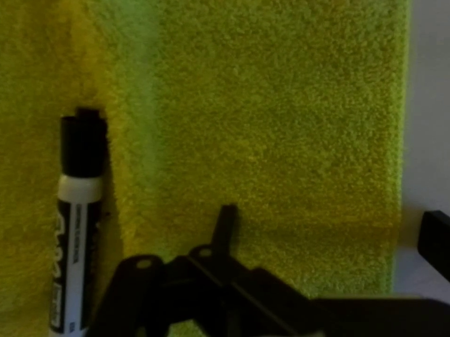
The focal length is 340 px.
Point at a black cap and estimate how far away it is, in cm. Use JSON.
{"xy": [83, 145], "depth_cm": 15.3}
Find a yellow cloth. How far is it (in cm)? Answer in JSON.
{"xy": [246, 88], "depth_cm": 14.7}
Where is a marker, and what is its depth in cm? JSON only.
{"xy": [83, 125], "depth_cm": 15.0}
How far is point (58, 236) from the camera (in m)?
0.162
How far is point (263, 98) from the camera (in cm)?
14.7
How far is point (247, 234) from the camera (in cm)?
16.0
